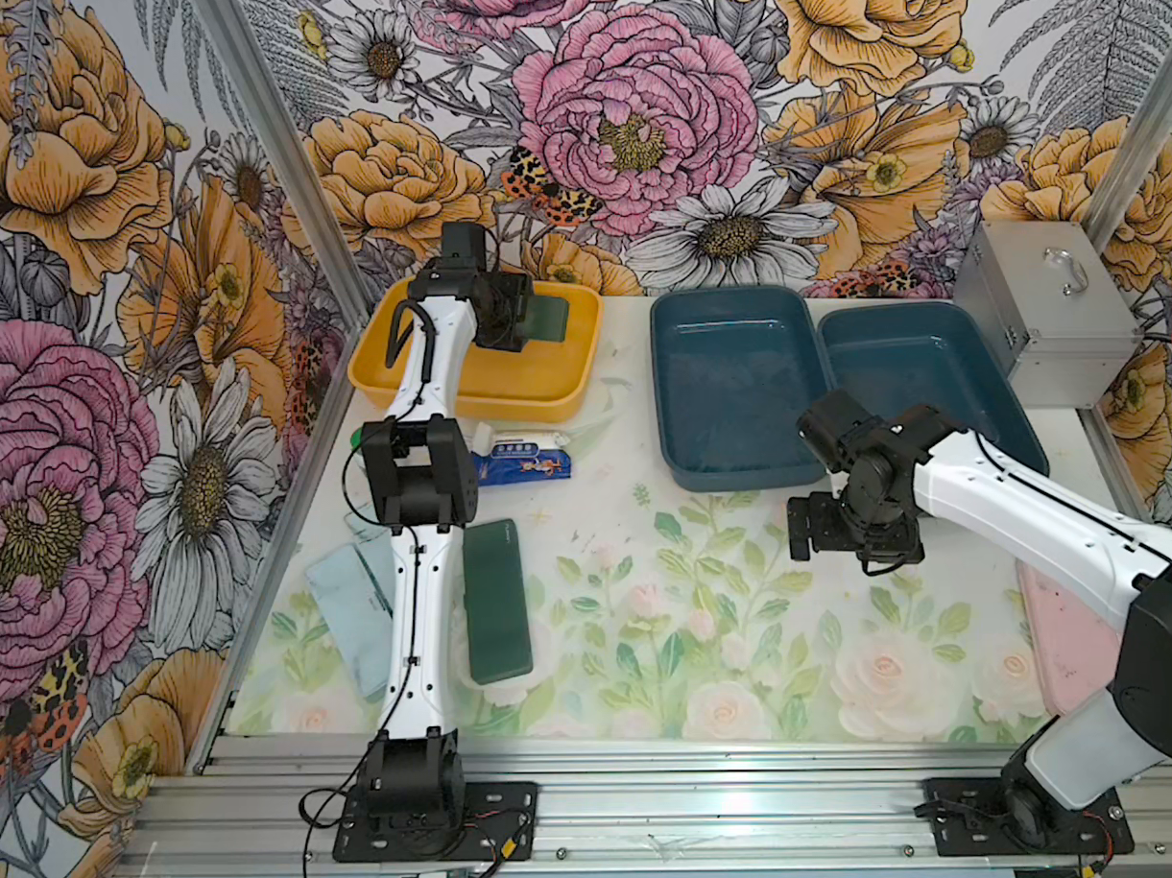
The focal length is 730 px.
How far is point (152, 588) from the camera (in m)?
0.78
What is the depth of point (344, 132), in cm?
102.9
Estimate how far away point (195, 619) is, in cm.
85.4
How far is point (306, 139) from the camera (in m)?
1.04
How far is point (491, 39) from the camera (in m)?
0.93
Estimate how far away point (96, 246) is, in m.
0.70
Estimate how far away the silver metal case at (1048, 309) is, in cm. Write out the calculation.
True span ≈ 19.8 cm
Endpoints: (987, 343), (1108, 275)
Apparent span = √((1108 - 987)² + (343 - 275)²) = 139 px
Distance from the camera = focal length · true span / apparent span = 730 · 19.8 / 139 = 104.0 cm
